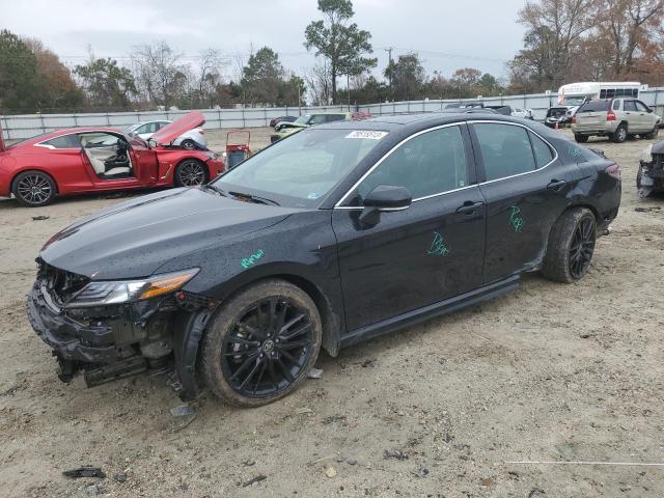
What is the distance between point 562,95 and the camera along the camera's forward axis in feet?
109

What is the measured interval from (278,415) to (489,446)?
1150mm

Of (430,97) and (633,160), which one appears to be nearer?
(633,160)

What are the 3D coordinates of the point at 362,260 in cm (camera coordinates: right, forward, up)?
(19, 321, -7)

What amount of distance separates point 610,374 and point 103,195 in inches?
403

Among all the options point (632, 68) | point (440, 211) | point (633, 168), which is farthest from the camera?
point (632, 68)

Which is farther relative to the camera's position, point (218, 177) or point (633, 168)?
point (633, 168)

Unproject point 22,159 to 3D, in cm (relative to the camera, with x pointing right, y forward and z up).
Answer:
(-568, 949, 165)

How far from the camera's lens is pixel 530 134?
4391 millimetres

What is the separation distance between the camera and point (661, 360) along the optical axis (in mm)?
3408

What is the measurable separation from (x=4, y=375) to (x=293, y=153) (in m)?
2.52

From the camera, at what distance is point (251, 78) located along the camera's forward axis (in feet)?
220

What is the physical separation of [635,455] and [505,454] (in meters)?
0.62

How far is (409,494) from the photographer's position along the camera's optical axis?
232 centimetres

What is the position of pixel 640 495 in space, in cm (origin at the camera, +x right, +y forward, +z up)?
(136, 227, -108)

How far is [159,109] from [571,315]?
54.0 meters

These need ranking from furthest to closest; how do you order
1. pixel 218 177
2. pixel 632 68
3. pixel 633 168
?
pixel 632 68 > pixel 633 168 > pixel 218 177

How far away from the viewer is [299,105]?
59219mm

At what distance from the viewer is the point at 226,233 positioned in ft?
9.40

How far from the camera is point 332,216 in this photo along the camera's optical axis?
3.14 m

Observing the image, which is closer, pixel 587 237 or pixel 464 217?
pixel 464 217

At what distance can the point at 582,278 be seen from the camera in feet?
16.1

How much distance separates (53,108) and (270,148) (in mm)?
53554
